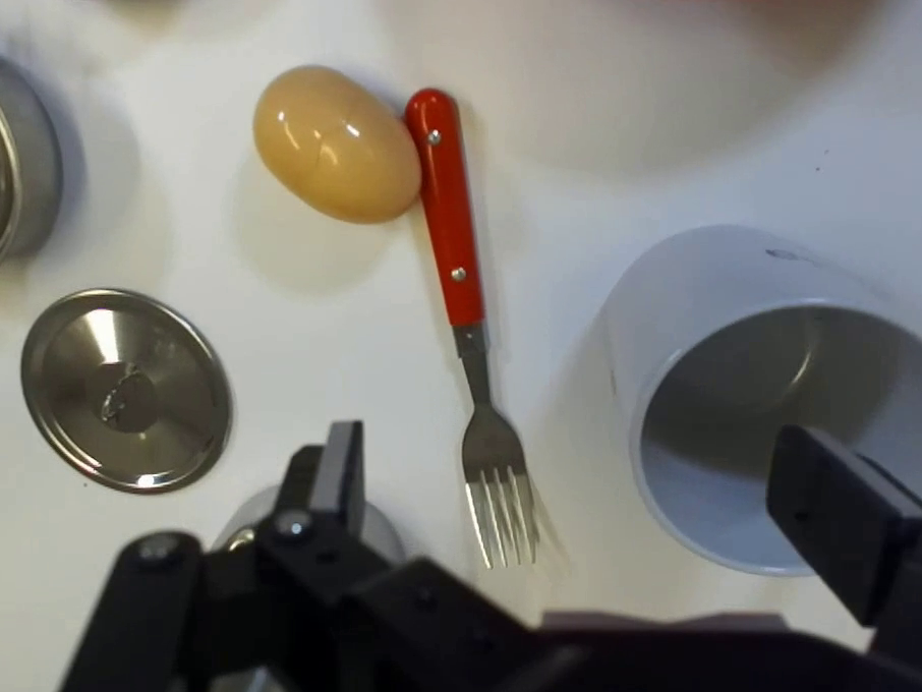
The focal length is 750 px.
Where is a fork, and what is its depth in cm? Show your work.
Location: (498, 484)
Opposite edges: (424, 89), (513, 562)
Size in pixels = sqrt((513 - 424)^2 + (562 - 89)^2) = 481 px
Real size ≈ 20.3 cm
Distance from the camera = focal length * real size / size in pixels = 750 * 20.3 / 481 = 31.7 cm
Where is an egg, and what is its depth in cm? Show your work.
Location: (335, 146)
Opposite edges: (263, 91), (412, 204)
Size in pixels = sqrt((412 - 263)^2 + (204 - 91)^2) = 187 px
Real size ≈ 6.2 cm
Distance from the camera = focal length * real size / size in pixels = 750 * 6.2 / 187 = 24.9 cm
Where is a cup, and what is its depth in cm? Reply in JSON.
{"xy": [760, 344], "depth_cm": 27.6}
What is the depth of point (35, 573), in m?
0.39
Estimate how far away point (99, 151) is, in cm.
30.1
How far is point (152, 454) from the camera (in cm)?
34.4
